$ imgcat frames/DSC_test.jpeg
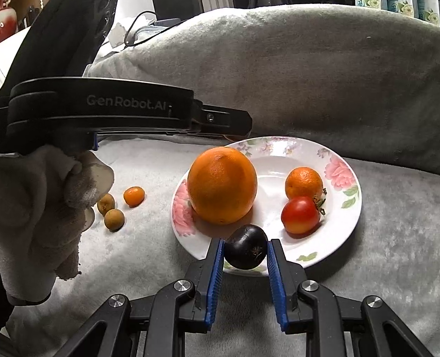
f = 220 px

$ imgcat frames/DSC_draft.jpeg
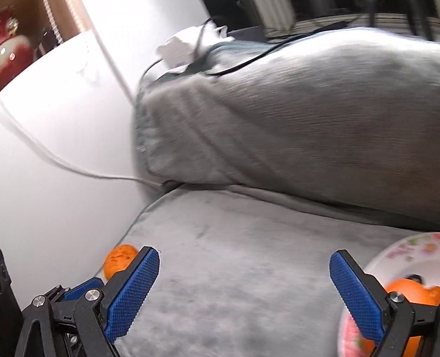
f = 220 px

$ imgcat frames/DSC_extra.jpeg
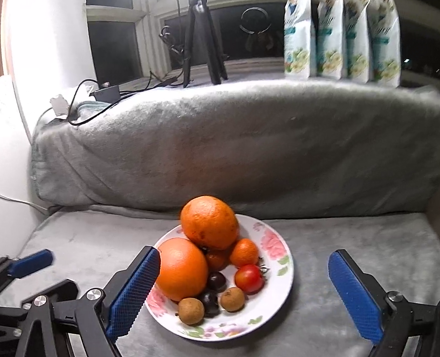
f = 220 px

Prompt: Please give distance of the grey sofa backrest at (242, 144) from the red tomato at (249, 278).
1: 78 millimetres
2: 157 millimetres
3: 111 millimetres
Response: 2

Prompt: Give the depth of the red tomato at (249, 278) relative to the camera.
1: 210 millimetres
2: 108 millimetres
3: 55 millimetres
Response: 1

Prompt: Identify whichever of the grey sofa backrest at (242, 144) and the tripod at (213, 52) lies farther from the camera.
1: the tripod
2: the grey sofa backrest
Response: 1

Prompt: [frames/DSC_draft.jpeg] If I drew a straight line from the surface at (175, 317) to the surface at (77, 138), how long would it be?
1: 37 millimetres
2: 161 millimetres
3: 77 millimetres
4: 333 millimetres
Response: 4

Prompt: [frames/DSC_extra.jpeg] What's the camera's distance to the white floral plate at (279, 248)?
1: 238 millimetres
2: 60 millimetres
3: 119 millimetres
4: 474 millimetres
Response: 1

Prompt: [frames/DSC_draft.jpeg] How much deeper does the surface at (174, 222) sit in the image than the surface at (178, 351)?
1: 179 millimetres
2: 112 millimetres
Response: 1

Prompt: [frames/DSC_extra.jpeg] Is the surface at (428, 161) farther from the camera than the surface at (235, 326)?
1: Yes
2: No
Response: 1

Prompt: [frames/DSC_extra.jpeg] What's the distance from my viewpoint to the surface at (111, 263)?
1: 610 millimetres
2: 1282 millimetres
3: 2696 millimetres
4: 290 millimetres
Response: 4

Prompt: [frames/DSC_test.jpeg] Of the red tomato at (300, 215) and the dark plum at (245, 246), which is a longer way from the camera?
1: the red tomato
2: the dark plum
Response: 1

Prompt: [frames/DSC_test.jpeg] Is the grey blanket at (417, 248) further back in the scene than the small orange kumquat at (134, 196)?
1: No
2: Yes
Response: 1

